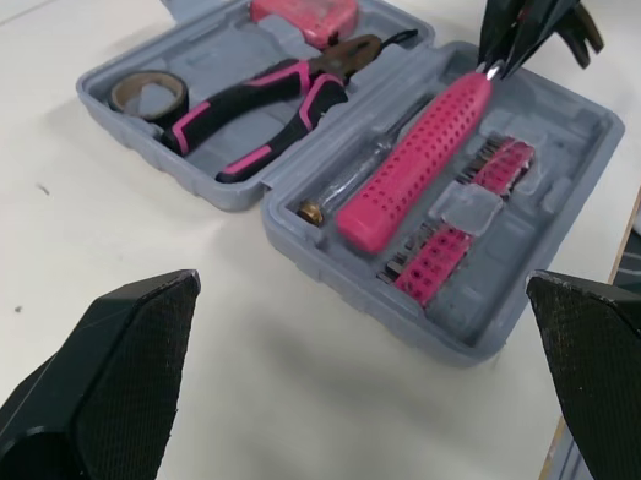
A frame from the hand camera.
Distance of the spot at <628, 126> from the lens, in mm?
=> 306mm
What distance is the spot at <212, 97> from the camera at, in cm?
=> 26.4cm
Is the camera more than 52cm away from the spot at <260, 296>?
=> no
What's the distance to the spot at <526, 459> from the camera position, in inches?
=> 7.2in
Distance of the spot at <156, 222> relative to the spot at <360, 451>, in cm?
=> 13.9cm
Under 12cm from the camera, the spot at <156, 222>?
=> no
